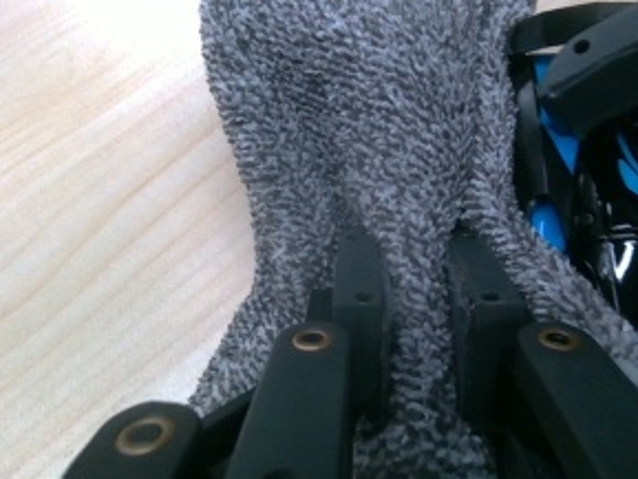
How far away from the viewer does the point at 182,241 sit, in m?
Approx. 0.134 m
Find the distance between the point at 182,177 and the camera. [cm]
Approx. 14.2 cm
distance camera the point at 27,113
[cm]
Approx. 15.6 cm
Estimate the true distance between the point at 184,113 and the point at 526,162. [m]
Approx. 0.102 m
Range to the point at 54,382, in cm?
Approx. 12.2 cm
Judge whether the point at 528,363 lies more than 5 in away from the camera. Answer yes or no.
No
